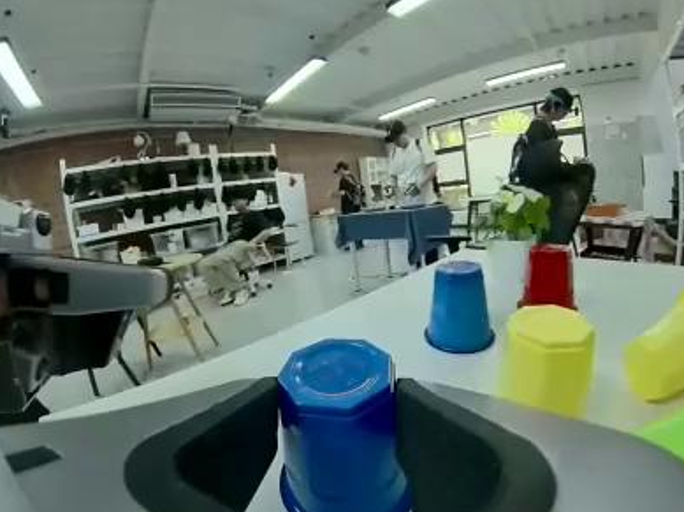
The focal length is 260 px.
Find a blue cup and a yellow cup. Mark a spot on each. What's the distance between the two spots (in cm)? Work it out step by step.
Blue cup: at (461, 319), depth ≈ 23.0 cm
Yellow cup: at (551, 340), depth ≈ 10.9 cm
Difference across the image ≈ 2.1 cm
Depth difference = 23.0 - 10.9 = 12.1 cm
Straight-line distance = √(difference across the image² + depth difference²) = √(2.1² + 12.1²) = 12.3 cm
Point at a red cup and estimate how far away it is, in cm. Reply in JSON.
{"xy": [551, 263], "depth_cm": 24.7}
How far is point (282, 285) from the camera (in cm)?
323.5
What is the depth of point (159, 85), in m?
2.66
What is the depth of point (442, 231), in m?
2.16
